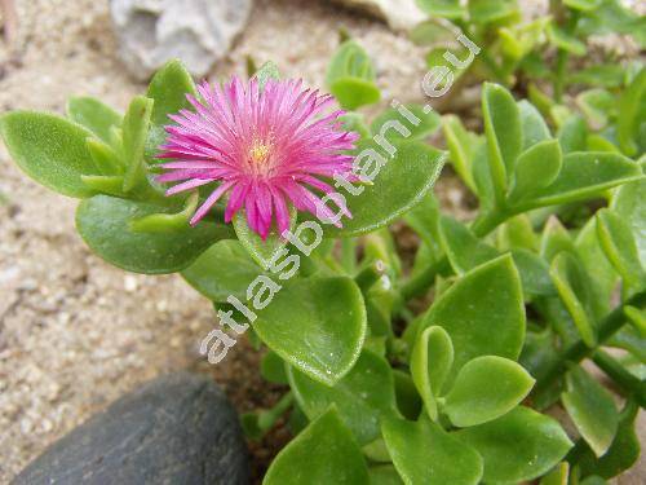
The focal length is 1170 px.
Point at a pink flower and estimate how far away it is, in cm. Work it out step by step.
Pixel: (259, 150)
Edge pixels: (160, 148), (352, 148)
Span in the image = 352 − 160 = 192 px
Physical span ≈ 1.4 cm
Depth = focal length × physical span / span in the image = 1170 × 1.4 / 192 = 8.5 cm
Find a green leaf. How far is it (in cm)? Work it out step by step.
Pixel: (140, 246)
Edge pixels: (76, 221), (230, 236)
Span in the image = √((230 − 76)² + (236 − 221)²) = 155 px
Physical span ≈ 1.2 cm
Depth = focal length × physical span / span in the image = 1170 × 1.2 / 155 = 9.1 cm
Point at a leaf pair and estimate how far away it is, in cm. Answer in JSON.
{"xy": [469, 384], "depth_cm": 9.1}
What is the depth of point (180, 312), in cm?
12.5
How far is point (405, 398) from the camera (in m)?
0.102
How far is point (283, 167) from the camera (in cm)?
8.4
